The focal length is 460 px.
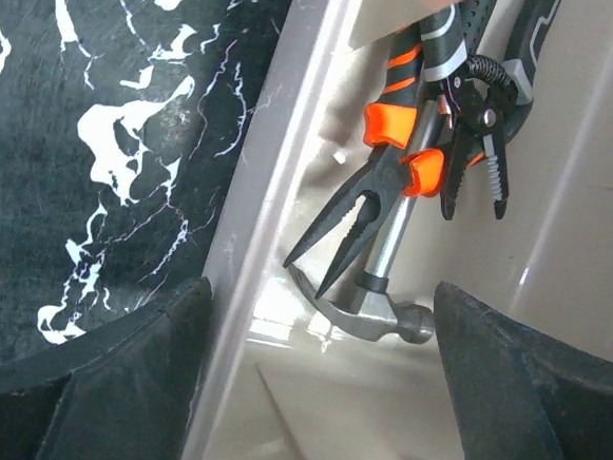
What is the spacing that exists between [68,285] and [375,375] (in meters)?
0.154

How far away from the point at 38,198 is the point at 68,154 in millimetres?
20

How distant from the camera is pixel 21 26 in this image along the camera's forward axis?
0.551 ft

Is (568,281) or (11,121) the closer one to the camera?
(11,121)

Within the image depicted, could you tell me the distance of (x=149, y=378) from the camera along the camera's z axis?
10.0cm

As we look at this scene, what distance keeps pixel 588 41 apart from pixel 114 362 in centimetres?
29.0

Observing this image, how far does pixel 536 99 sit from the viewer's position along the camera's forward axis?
249 millimetres

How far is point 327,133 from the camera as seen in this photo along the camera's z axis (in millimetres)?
211

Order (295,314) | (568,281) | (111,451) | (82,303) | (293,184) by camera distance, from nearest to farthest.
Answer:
(111,451), (293,184), (82,303), (295,314), (568,281)

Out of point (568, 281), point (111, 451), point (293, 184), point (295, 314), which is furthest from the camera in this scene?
point (568, 281)

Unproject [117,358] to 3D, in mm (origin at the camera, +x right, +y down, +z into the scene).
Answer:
(-35, 24, 86)

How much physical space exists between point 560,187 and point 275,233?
22.8 cm

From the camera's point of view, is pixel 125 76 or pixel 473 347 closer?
pixel 473 347

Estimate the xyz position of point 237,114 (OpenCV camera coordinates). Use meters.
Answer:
(-0.029, -0.050, 0.199)

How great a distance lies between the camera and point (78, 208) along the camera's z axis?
184mm

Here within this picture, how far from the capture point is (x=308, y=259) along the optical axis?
22.0cm

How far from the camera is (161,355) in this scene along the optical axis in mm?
108

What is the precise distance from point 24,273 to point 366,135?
5.75 inches

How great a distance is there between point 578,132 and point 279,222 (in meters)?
0.238

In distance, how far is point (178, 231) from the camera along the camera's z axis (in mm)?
199

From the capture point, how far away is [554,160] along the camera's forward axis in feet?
0.861

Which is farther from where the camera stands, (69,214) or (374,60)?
(374,60)

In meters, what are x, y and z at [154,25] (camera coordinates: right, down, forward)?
(-0.059, -0.080, 0.182)
